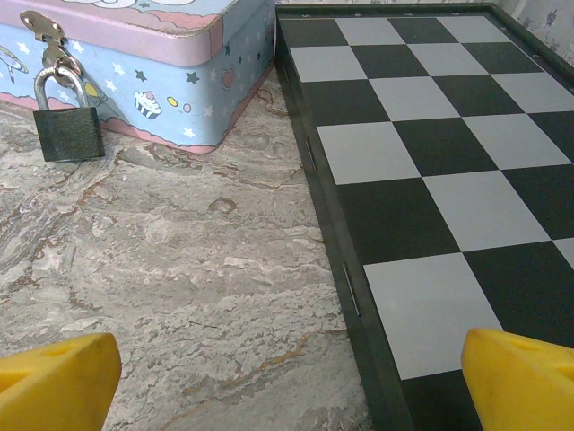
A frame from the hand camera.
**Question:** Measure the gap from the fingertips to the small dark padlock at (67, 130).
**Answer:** About 18 centimetres.

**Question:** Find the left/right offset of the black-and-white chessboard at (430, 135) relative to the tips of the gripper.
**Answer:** 7 centimetres to the right.

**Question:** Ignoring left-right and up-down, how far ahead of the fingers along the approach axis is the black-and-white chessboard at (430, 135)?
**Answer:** About 11 centimetres.

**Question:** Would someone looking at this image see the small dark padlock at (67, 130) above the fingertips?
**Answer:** Yes.

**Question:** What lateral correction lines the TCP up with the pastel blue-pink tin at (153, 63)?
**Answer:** 7 centimetres to the left.

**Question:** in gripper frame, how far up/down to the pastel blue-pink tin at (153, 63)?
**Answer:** 7 centimetres up.

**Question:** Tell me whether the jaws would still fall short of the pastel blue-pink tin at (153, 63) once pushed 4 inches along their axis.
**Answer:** Yes.

